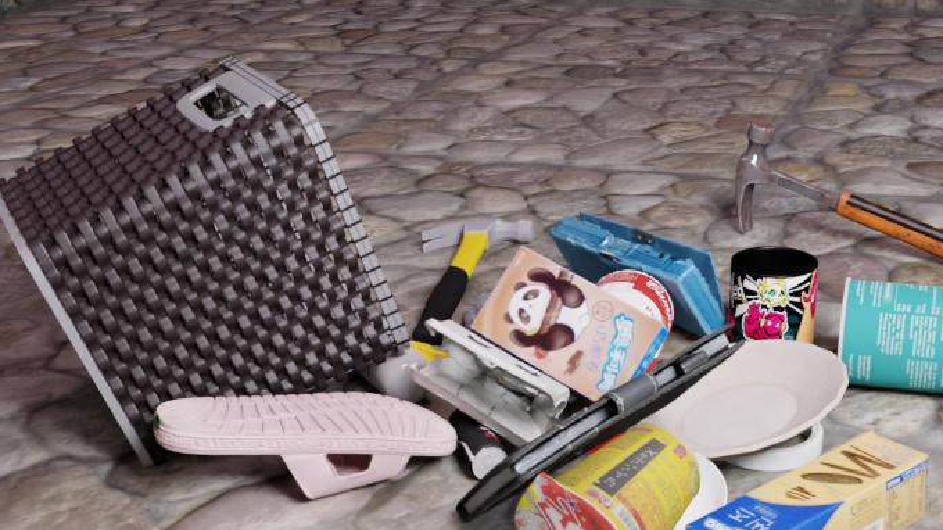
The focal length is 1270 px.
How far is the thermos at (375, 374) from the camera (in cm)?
122.7
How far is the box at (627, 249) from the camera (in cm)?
131.1
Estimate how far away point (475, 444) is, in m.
1.043
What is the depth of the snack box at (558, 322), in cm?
109.8
